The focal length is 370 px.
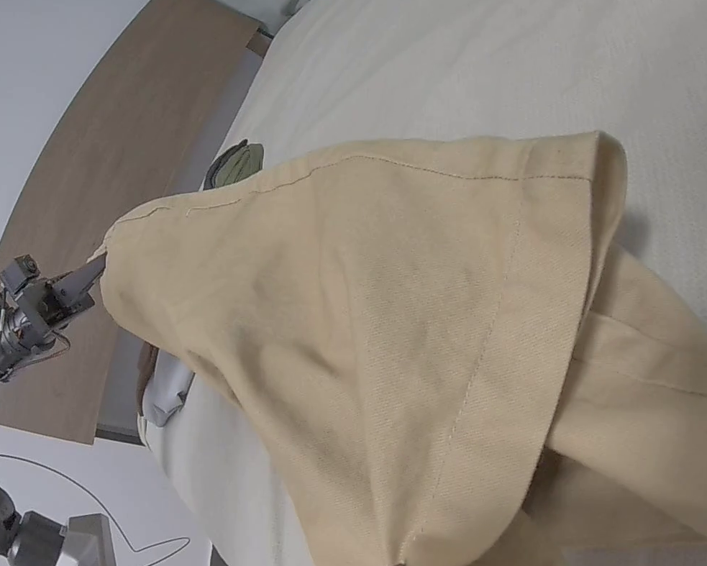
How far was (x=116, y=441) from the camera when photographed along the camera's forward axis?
867 millimetres

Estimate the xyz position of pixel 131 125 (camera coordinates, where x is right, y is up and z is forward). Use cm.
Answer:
(-65.8, 49.0, 104.4)

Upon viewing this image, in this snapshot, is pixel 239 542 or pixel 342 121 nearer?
pixel 239 542

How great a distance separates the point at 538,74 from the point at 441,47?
0.130 meters

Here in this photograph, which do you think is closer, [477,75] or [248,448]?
[477,75]

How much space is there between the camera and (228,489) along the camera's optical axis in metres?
0.308

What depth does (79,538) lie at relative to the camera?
343mm

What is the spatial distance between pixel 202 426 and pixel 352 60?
48.5cm

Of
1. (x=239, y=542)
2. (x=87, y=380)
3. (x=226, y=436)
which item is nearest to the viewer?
(x=239, y=542)

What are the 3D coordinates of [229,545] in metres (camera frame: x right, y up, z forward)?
(-0.125, -0.233, 0.284)

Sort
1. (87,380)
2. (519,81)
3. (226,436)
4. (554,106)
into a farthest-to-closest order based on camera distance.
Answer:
(87,380) > (226,436) > (519,81) > (554,106)

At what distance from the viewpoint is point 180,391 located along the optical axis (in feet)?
1.635

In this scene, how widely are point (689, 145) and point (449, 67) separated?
19.7cm

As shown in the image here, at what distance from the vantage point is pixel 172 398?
0.509m

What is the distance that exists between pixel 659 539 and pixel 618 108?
0.167 meters

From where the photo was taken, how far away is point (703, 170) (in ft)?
0.319

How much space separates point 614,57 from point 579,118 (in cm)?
4.0

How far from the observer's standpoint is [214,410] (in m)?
0.395

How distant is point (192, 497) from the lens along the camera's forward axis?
388 millimetres

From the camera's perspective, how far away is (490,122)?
0.201 meters

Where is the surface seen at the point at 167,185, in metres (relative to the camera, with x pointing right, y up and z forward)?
(-0.546, 0.300, 1.080)

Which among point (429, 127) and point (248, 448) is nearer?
point (429, 127)

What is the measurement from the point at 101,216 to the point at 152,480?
2.425 ft
